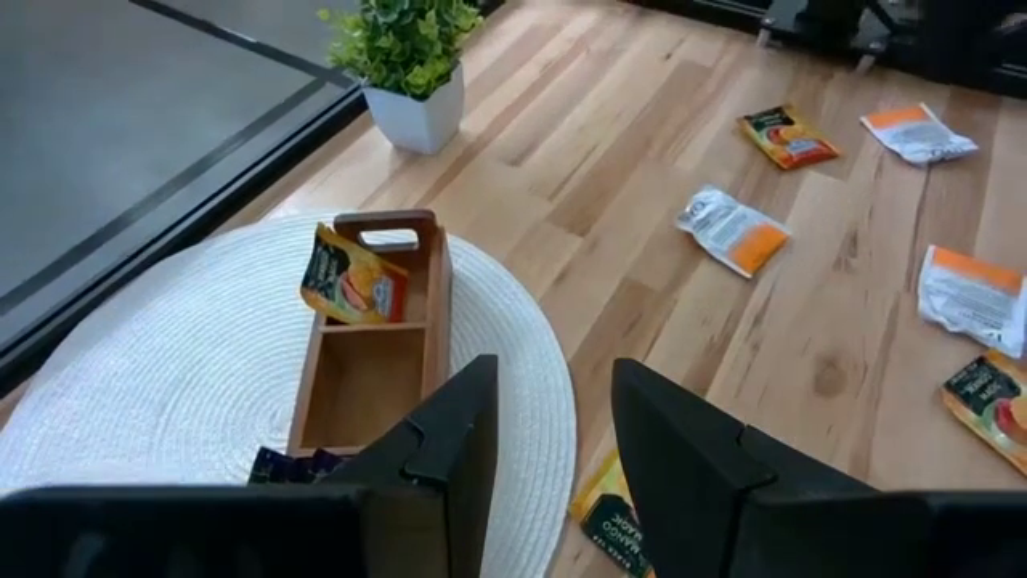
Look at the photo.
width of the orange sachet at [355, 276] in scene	3.0 inches
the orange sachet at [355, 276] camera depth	14.0 inches
